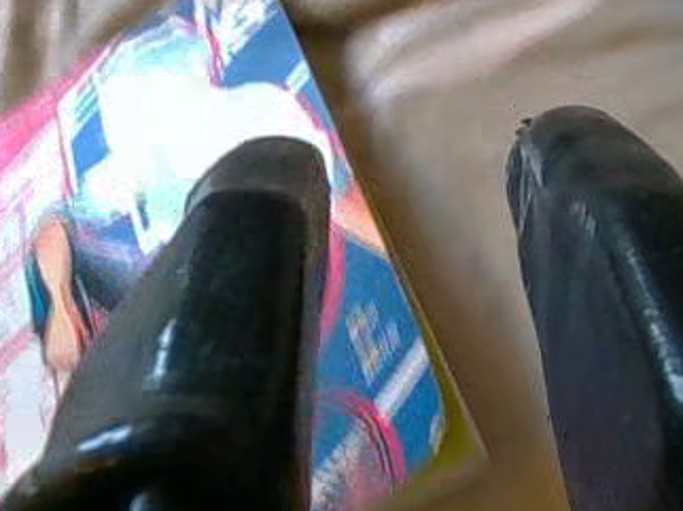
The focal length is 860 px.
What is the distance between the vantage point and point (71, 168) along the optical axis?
0.310 metres

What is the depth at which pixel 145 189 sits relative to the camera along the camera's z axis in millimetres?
288

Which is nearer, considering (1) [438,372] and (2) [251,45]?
(1) [438,372]

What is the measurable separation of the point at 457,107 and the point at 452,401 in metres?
0.097

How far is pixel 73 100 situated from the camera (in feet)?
1.067

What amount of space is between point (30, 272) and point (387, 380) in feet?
0.461

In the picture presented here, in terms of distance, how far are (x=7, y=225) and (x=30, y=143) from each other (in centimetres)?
3.5

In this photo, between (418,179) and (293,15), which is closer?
(418,179)

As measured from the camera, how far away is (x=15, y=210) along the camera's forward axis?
0.312 m

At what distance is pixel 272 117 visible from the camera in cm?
27.8

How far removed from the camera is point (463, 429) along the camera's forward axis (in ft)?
0.697

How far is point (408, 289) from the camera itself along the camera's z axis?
23.5cm

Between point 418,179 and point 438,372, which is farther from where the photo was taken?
point 418,179

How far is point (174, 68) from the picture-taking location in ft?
1.016

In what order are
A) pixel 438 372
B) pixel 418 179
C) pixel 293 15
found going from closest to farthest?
pixel 438 372 → pixel 418 179 → pixel 293 15

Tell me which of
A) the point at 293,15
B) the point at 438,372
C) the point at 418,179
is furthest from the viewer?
the point at 293,15

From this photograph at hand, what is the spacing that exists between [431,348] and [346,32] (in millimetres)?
129

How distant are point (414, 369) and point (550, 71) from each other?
0.102 metres

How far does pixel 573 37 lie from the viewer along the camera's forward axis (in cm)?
25.2

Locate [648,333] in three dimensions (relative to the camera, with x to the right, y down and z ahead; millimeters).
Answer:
(22, 6, 61)

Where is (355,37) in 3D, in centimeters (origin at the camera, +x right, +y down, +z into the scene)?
(0.5, -7.6, 29.3)

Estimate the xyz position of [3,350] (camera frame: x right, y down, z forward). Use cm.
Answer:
(-10.9, 3.1, 28.2)

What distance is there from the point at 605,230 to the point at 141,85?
10.63 inches
